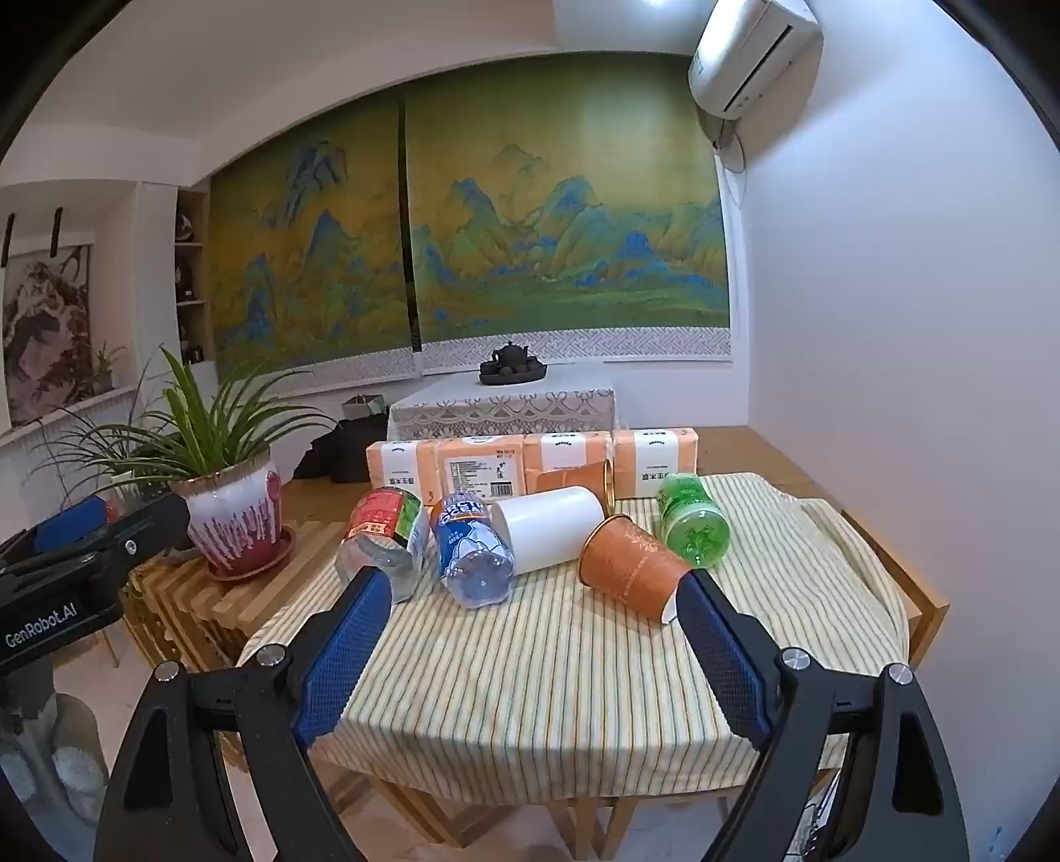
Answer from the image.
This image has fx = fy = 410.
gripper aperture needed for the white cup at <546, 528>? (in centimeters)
Around 6.9 cm across.
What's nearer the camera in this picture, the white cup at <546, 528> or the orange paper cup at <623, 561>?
The closer one is the orange paper cup.
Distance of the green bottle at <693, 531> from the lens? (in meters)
It's about 0.355 m away.
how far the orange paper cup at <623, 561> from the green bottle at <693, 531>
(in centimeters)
That's roughly 9.0 cm.
